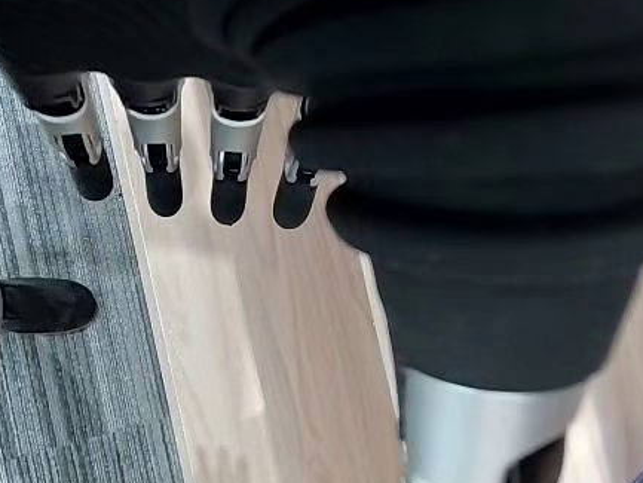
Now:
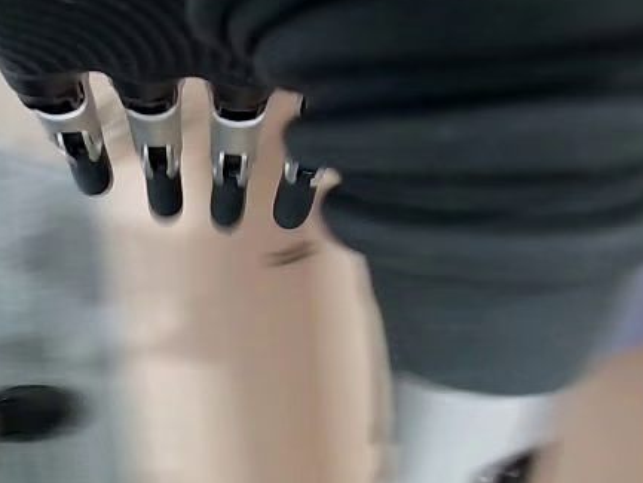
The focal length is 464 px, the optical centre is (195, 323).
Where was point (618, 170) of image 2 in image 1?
on the gripper
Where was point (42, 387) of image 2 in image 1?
[55, 276]
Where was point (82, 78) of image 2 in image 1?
on the gripper
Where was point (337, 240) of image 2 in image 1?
on the gripper
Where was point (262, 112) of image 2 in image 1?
on the gripper
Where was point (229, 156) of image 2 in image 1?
on the gripper
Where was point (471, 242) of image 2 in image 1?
on the gripper
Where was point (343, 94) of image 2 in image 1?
on the gripper
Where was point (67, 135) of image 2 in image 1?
on the gripper
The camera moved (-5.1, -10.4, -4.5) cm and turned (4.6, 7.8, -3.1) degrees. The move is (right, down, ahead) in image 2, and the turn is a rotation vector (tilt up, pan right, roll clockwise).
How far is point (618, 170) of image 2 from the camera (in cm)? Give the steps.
Match in image 1: it moves with the camera, so can't triangulate
Depth ≈ 4.4 cm
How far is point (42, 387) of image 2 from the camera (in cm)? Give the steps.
Match in image 1: (55, 276)
Lens distortion: small
With the camera's turn undone = (55, 276) rotated by (-4.6, -7.8, 3.1) degrees = (-14, 302)
Shift in y = 302 - 387 = -85 px
Pixels from centre = 302 - 323 = -21 px
Depth = (focal length · move down - pixels from centre · move ahead) / shift = (464 · (-10.4) - (-21) · (-4.5)) / (-85) = (-4825.6 - 94.5) / (-85) = -4920.1 / (-85) = 57.9 cm
